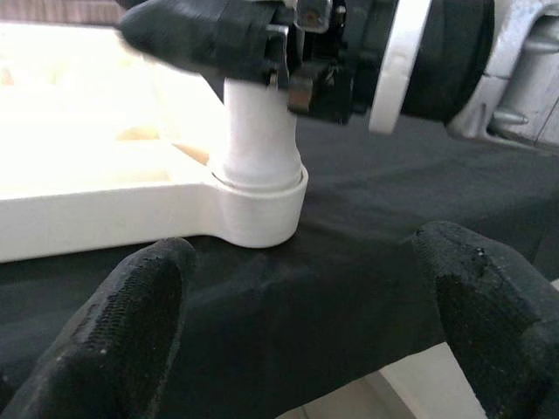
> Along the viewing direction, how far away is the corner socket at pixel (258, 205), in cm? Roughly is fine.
about 20 cm
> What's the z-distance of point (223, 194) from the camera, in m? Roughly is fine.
about 0.20 m
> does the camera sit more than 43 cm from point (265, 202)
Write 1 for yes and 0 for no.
0
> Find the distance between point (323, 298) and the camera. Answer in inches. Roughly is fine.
about 9 in
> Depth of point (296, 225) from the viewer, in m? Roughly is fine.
about 0.24 m
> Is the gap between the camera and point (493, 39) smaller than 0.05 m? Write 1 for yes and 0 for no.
0
